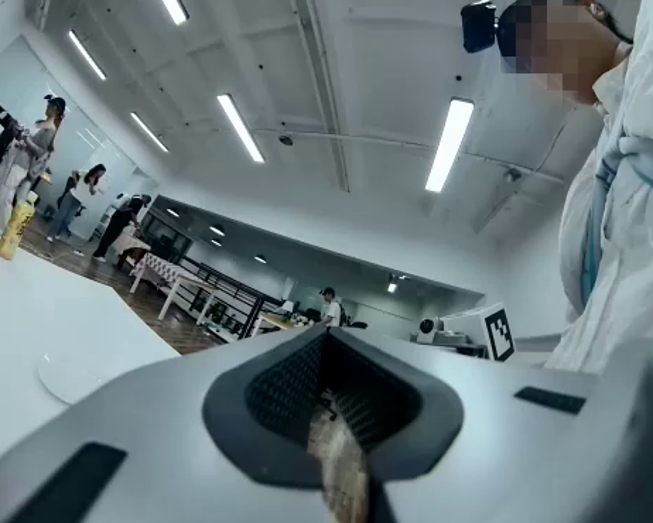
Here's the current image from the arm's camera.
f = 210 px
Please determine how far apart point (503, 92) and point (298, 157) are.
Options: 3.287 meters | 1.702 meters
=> 3.287 meters
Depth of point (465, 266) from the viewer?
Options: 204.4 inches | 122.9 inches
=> 122.9 inches
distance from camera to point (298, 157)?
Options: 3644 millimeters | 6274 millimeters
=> 3644 millimeters
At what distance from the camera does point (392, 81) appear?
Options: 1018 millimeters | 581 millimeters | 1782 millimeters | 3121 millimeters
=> 1782 millimeters
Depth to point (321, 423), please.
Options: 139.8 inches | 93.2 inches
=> 93.2 inches
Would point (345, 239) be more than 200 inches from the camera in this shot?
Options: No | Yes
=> No
